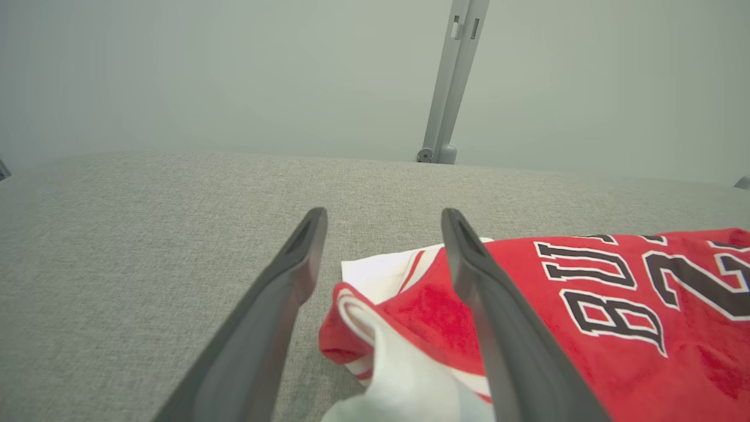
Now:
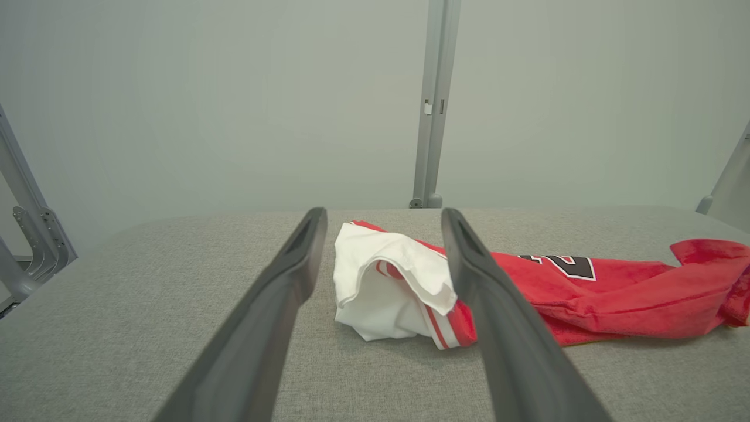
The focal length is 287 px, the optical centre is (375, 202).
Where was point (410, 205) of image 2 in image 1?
[418, 156]
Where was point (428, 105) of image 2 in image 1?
[457, 25]
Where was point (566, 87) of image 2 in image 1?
[634, 21]
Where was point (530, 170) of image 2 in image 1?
[566, 125]
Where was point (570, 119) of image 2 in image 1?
[628, 64]
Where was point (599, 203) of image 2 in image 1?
[633, 171]
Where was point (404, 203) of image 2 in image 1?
[412, 153]
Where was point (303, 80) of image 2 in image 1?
out of view
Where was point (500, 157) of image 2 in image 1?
[535, 105]
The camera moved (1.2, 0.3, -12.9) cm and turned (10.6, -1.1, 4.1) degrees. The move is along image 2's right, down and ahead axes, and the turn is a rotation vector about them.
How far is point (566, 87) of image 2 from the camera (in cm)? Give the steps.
In image 1: (634, 21)
Lens distortion: too large to triangulate
Estimated depth ~ 71.4 cm
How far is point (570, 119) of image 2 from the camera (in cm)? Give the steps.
In image 1: (628, 64)
Lens distortion: too large to triangulate
Estimated depth ~ 75.1 cm
